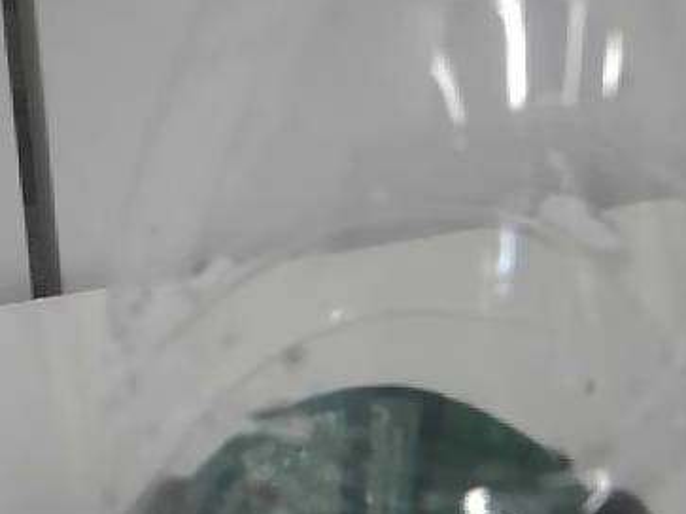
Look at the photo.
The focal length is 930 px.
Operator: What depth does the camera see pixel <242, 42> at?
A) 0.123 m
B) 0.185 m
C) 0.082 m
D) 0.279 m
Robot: D) 0.279 m
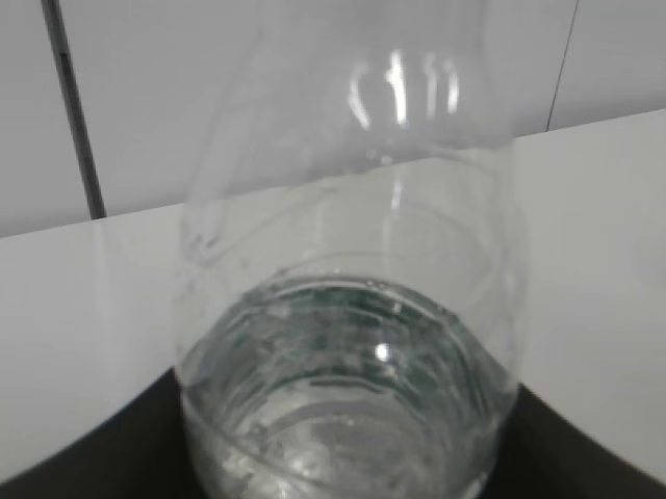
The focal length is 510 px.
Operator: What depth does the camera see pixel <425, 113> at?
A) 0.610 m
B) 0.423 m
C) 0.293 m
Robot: B) 0.423 m
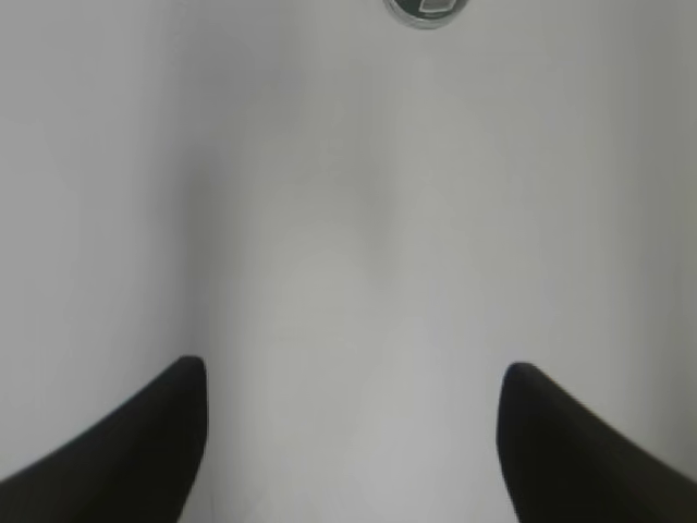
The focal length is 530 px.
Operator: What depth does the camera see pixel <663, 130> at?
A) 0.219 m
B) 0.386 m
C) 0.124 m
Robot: B) 0.386 m
